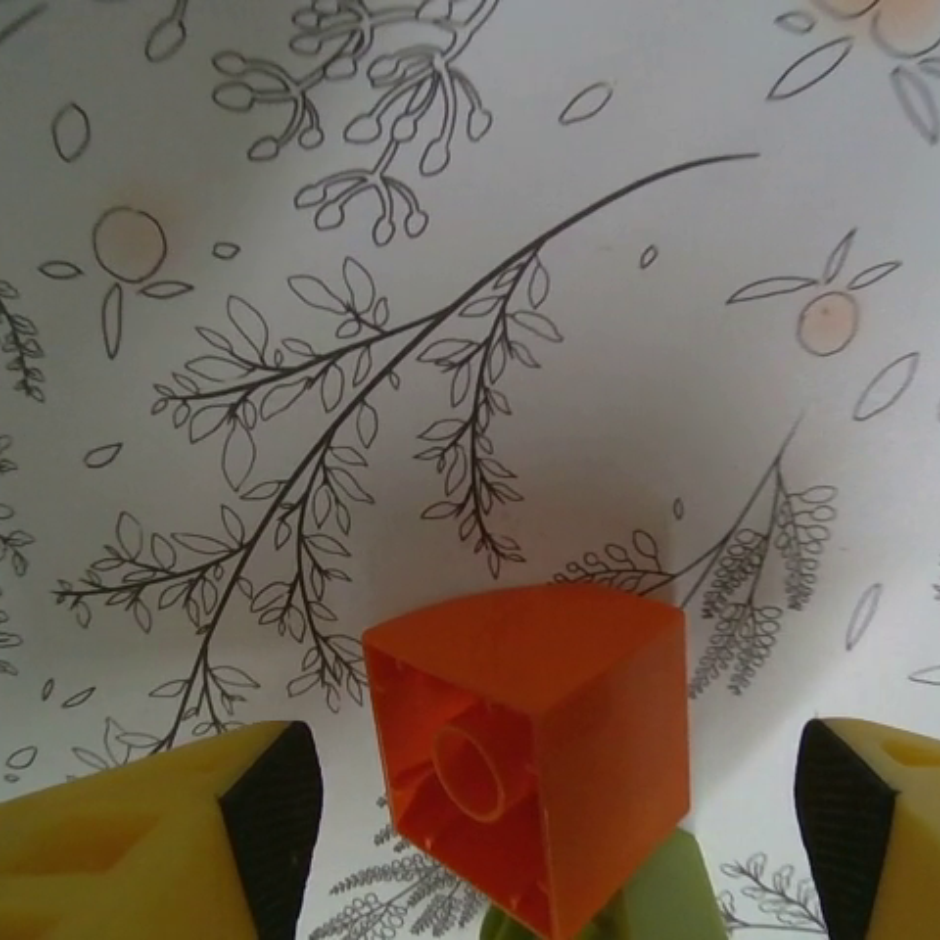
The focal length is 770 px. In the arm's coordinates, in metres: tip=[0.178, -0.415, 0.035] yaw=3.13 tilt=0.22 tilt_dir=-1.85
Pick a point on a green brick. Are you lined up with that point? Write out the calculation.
Green brick: at (649, 905)
Spot straight below the gripper: (556, 750)
Gap right in the image ≈ 0.011 m
Gap up in the image ≈ -0.022 m
Image right, in the arm's axes = (cos(yaw), sin(yaw)) = (cos(3.13), sin(3.13)) = (-1.000, 0.012)
Image up, in the arm's axes = (-sin(yaw), cos(yaw)) = (-0.012, -1.000)
Move = gap right · image right + gap up · image up = 0.011 · (-1.000, 0.012) + (-0.022) · (-0.012, -1.000) = (-0.011, 0.022) m
New position = tip + move = (0.178, -0.415) + (-0.011, 0.022) = (0.167, -0.393) m
Length of the move = √((-0.011)² + 0.022²) = 0.025 m
Lined up (within 0.02 m)? 0.025 ≥ 0.02, so no
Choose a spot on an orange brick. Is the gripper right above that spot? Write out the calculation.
Orange brick: at (525, 754)
Spot straight below the gripper: (556, 750)
Gap right in the image ≈ -0.004 m
Gap up in the image ≈ 0.004 m
Image right, in the arm's axes = (cos(yaw), sin(yaw)) = (cos(3.13), sin(3.13)) = (-1.000, 0.012)
Image up, in the arm's axes = (-sin(yaw), cos(yaw)) = (-0.012, -1.000)
Move = gap right · image right + gap up · image up = -0.004 · (-1.000, 0.012) + 0.004 · (-0.012, -1.000) = (0.004, -0.004) m
New position = tip + move = (0.178, -0.415) + (0.004, -0.004) = (0.182, -0.419) m
Length of the move = √(0.004² + (-0.004)²) = 0.006 m
Lined up (within 0.02 m)? 0.006 < 0.02, so yes
